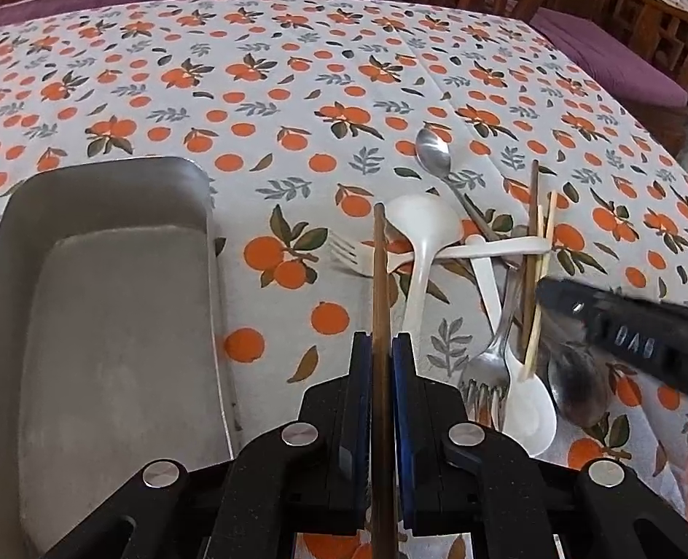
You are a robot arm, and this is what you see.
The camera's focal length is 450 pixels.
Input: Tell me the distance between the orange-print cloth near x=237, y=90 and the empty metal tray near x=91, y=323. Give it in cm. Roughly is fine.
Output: About 26 cm, straight-line.
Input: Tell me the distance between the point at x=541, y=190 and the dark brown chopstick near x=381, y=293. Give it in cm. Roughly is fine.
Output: About 26 cm, straight-line.
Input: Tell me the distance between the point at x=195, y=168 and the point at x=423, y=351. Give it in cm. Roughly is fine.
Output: About 16 cm, straight-line.
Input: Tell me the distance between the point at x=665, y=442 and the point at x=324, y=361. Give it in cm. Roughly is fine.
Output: About 21 cm, straight-line.
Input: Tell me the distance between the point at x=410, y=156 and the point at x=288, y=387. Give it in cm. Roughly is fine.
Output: About 22 cm, straight-line.
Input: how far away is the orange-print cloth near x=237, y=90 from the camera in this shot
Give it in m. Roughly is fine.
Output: That's 0.39 m.
